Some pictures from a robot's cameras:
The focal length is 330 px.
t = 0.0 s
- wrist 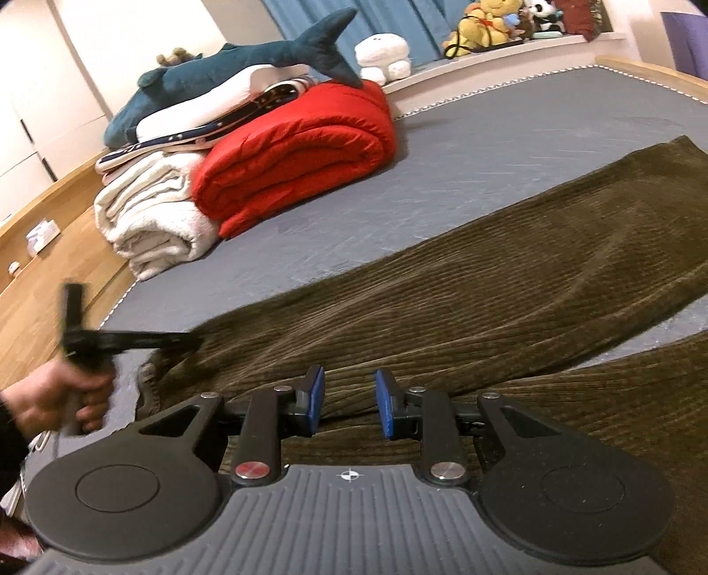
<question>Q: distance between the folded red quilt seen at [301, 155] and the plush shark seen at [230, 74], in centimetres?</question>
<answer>42.7 cm</answer>
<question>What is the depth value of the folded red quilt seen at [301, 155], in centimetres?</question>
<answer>78.9 cm</answer>
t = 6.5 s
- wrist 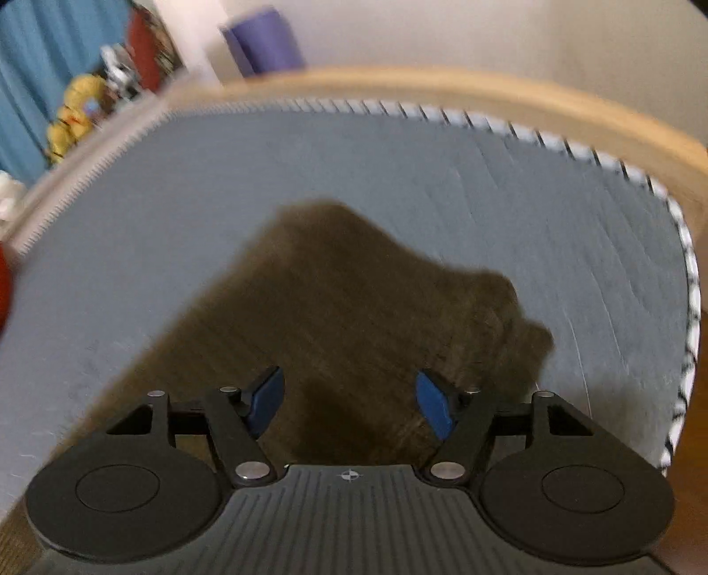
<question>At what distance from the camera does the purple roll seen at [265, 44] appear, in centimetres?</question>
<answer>86.8 cm</answer>
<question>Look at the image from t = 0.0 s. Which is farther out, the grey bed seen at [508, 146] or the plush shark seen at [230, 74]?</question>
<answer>the plush shark</answer>
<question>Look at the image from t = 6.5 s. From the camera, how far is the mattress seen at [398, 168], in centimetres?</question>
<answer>30.3 cm</answer>
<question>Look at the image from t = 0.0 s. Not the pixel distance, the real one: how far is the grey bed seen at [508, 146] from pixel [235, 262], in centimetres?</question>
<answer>66.3 cm</answer>
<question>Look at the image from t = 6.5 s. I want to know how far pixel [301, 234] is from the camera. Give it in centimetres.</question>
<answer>27.4 cm</answer>
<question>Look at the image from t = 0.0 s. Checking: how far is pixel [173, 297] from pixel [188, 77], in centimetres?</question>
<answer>76.3 cm</answer>
